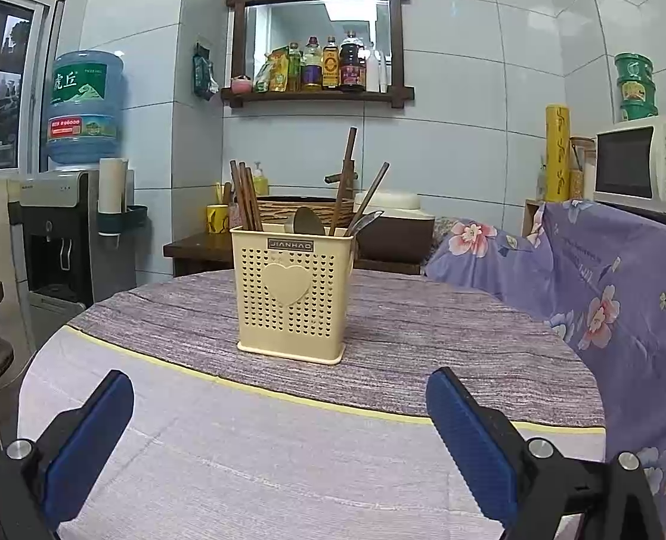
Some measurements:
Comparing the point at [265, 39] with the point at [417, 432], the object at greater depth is the point at [265, 39].
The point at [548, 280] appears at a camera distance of 38.5 inches.
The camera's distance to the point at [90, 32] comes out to 39.3 inches.
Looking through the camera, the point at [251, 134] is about 56.5 inches away.
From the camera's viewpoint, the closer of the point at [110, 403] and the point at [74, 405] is the point at [110, 403].
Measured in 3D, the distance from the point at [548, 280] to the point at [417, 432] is 35.0 inches.
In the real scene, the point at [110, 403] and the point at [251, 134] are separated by 59.3 inches, point to point.
